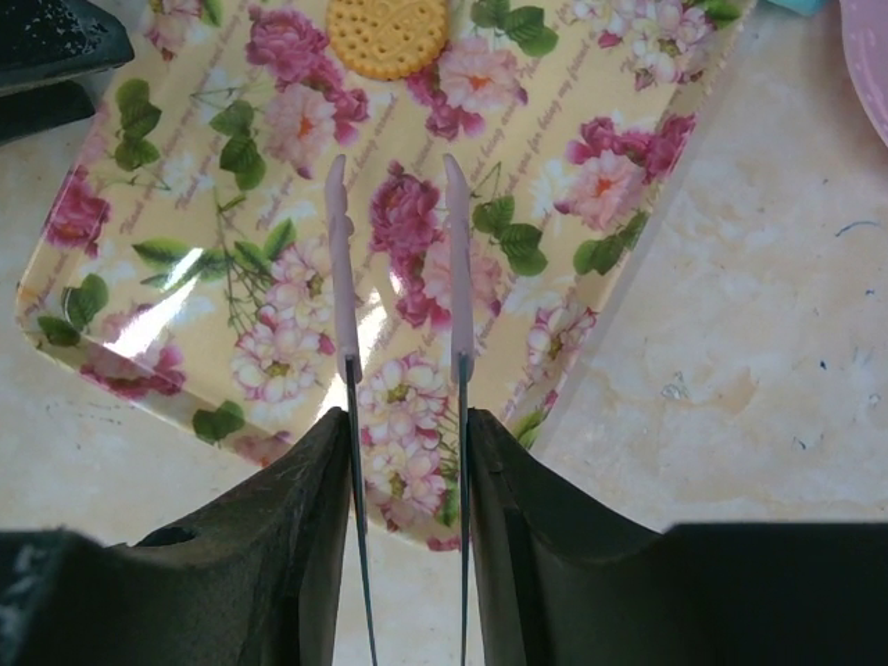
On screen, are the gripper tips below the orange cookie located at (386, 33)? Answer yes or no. Yes
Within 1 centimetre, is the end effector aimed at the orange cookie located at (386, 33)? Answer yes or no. No
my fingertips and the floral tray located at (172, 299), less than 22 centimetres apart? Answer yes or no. Yes
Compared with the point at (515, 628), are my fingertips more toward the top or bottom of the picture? Top
